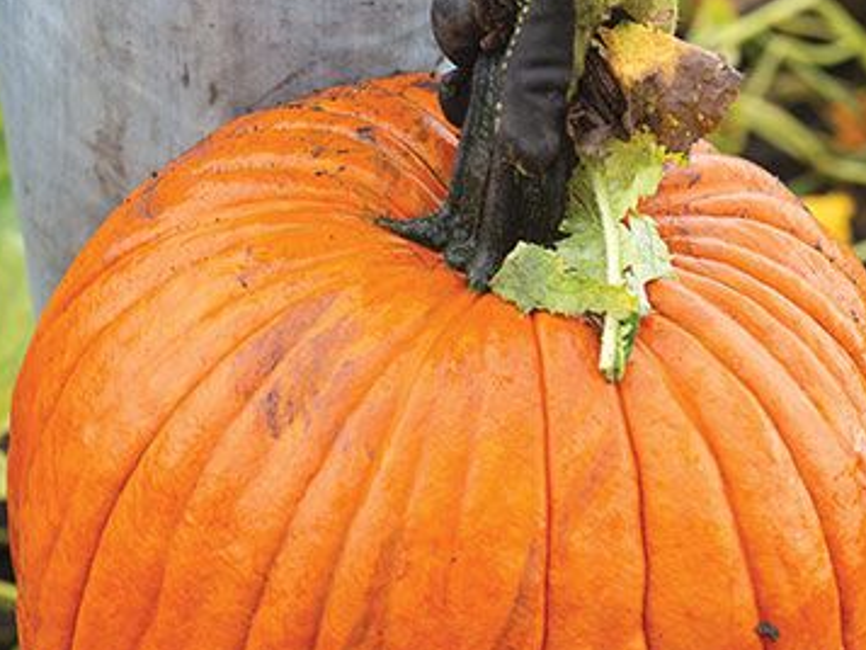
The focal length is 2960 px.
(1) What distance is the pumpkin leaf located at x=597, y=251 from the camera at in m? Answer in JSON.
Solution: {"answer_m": 1.14}
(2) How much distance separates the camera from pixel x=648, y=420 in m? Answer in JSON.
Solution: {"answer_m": 1.12}
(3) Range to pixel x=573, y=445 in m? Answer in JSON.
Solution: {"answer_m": 1.11}
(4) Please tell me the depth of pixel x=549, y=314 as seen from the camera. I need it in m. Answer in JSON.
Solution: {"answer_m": 1.14}
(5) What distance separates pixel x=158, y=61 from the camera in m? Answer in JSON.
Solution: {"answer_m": 1.31}
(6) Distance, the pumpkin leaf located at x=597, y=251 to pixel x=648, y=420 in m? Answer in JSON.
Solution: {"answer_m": 0.07}
